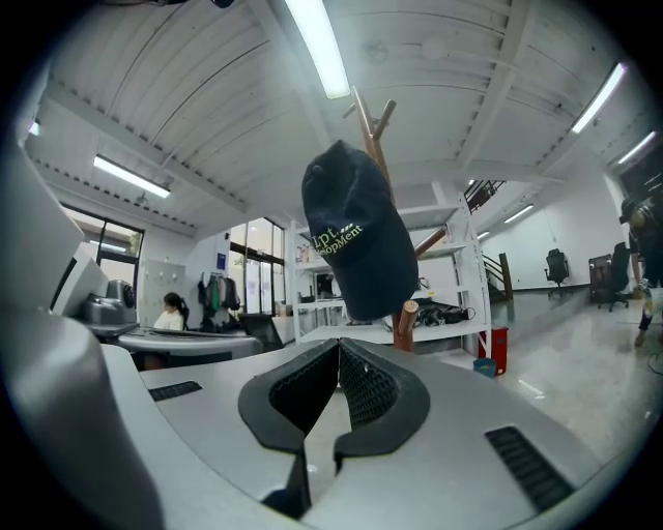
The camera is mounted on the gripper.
Query: At what distance from the camera does the point at (211, 179) appear in m? Reply in plain English.
Result: The point at (211, 179) sits about 1.73 m away.
Query: Camera-wise, the point at (207, 239) or the point at (228, 141), which is closer? Reply in plain English.
Result: It's the point at (228, 141).
Query: The point at (296, 153) — depth in m? Reply in plain English.
Result: I'd say 1.66 m.
Query: Would the point at (206, 304) be more than 6 m from the camera in this shot?
Result: No
Query: From this vantage point, how far off is the point at (398, 183) in m? Reply in plain English.
Result: Maybe 1.99 m.
Query: depth of the point at (218, 294)
Measure in m. Reply in plain English.
Result: The point at (218, 294) sits about 3.15 m away.
